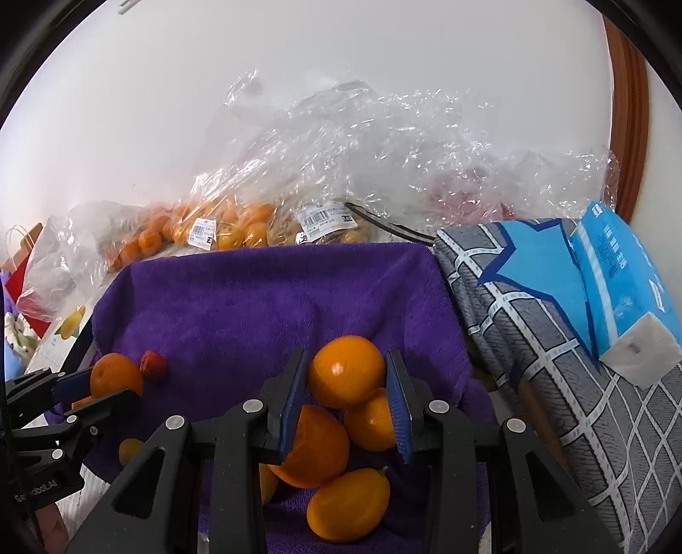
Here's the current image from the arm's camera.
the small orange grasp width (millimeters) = 36
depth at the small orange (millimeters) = 107
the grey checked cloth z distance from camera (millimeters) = 110
